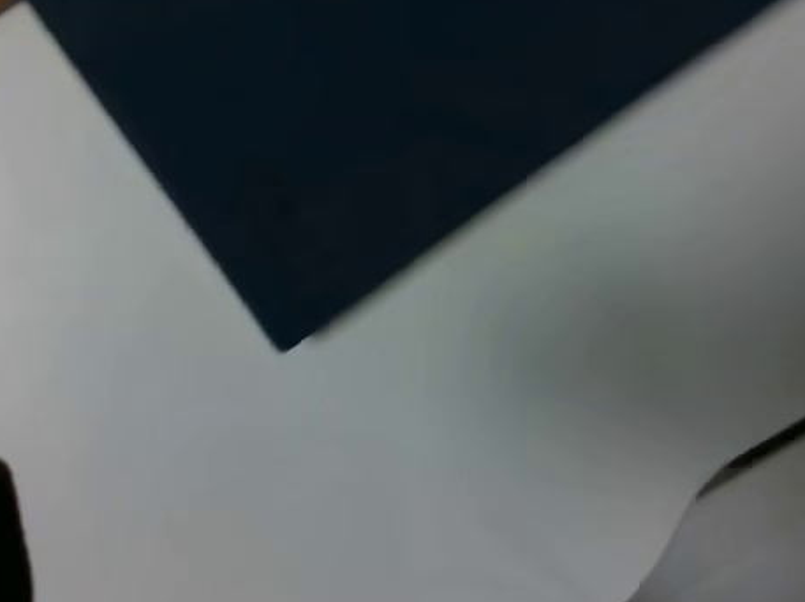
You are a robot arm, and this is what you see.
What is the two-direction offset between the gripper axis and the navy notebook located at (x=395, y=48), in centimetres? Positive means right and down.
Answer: (-1.1, -0.7)
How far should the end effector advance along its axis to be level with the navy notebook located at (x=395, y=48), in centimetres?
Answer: 23.0
